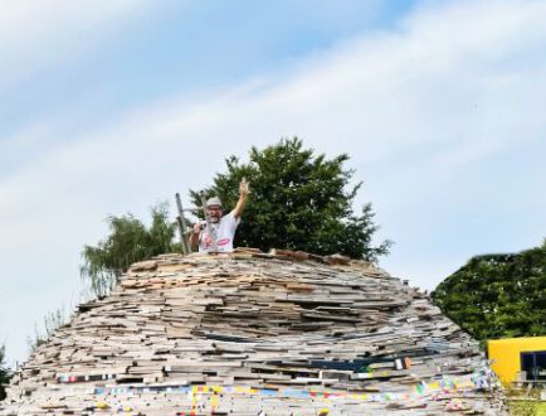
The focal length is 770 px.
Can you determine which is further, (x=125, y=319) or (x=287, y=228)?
(x=287, y=228)

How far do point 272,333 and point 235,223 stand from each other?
2249mm

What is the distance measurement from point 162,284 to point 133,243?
75.7 ft

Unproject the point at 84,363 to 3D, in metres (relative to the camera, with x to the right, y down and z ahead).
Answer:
(-1.99, 1.65, 7.96)

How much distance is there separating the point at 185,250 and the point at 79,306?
2.31m

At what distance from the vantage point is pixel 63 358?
828cm

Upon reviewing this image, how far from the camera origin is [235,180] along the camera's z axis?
1087 inches

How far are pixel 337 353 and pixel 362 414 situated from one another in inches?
34.2

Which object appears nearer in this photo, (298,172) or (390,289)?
(390,289)

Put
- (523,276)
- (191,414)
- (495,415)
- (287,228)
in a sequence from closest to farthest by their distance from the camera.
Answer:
(191,414), (495,415), (287,228), (523,276)

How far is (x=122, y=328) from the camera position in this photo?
8130 mm

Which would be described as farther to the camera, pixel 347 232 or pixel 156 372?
pixel 347 232

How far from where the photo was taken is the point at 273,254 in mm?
8997

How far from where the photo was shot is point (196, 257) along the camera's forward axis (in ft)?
28.7

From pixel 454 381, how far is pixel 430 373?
30 centimetres

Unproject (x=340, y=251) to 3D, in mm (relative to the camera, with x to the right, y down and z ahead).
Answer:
(2261, 1491, 26464)

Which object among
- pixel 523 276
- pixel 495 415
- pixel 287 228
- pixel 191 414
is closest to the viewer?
pixel 191 414

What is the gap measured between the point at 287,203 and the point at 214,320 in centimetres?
1872

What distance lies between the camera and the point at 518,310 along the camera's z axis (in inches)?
1627

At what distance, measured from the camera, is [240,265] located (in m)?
8.62

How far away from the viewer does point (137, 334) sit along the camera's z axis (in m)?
7.92

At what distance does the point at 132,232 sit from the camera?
104ft

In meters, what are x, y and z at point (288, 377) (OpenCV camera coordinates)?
(0.15, 1.65, 7.49)
